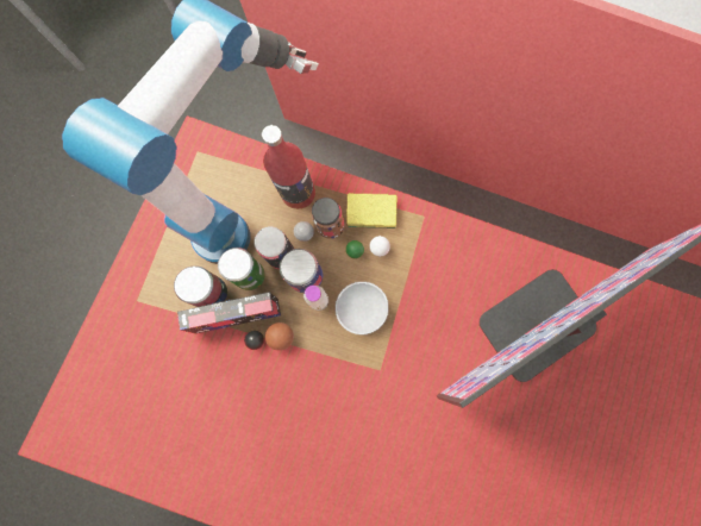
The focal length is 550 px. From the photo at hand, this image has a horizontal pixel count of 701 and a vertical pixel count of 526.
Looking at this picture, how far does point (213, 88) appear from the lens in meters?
1.984

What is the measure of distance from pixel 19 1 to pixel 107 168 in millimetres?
1309

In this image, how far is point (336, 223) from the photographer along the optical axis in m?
1.116

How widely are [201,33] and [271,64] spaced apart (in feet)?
0.563

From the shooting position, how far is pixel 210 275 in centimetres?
109.7

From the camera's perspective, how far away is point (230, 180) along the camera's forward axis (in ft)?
4.104

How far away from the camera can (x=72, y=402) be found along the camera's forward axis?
46.11 inches

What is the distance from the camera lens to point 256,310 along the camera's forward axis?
1095mm

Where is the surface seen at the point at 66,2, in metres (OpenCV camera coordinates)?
(-1.010, -0.936, 2.084)

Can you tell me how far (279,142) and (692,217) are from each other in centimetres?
121.3

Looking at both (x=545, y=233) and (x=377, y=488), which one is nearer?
(x=377, y=488)

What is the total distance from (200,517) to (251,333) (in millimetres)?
362

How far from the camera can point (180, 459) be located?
113.5 cm

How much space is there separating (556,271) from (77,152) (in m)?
0.912

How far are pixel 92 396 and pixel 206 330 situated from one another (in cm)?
25.7

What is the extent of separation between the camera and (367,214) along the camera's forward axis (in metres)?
1.189

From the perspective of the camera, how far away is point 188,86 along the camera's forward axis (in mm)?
848

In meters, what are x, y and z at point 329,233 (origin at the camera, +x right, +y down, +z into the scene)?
(-0.042, -0.062, 1.163)

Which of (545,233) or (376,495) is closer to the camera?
(376,495)

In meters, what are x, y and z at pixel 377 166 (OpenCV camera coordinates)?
(0.098, -0.338, 1.891)
